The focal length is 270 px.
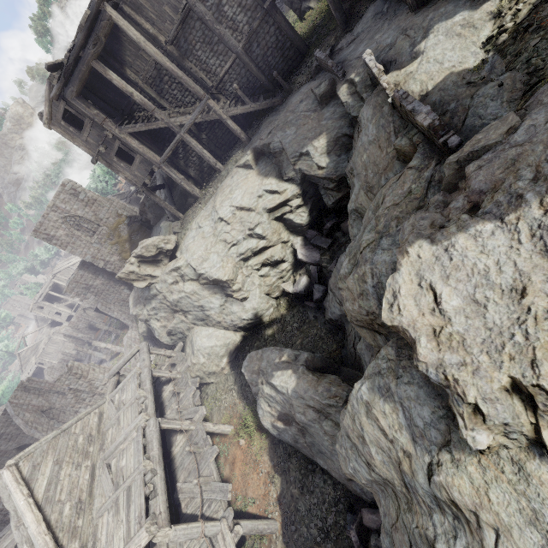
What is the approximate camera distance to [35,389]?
27797 millimetres

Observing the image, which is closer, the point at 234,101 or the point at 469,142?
the point at 469,142

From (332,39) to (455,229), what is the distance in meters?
15.1

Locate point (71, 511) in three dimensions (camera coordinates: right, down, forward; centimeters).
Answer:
(-721, 846, 975)

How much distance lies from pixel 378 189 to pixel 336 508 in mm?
10469

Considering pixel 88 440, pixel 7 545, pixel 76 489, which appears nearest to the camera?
pixel 76 489

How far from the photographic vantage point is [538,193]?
298 cm

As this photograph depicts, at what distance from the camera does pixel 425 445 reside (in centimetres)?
332

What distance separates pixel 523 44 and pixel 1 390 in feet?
264

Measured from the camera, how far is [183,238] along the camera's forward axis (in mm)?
17000

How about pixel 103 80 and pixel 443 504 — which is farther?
pixel 103 80

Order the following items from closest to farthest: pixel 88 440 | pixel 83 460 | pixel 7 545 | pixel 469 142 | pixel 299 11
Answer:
pixel 469 142 < pixel 83 460 < pixel 88 440 < pixel 7 545 < pixel 299 11

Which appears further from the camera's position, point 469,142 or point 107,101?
point 107,101

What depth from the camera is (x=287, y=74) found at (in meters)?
16.0

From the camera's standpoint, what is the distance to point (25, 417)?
81.6 feet

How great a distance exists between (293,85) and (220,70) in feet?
14.3

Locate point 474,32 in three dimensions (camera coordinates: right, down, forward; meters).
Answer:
(4.69, -5.65, 6.40)

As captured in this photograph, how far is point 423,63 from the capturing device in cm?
708

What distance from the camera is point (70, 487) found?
1039 centimetres

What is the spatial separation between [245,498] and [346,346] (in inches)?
320

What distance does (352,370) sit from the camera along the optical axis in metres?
9.40

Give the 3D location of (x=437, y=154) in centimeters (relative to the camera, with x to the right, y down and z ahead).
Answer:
(325, -238, 546)

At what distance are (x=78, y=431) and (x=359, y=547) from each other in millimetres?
12304
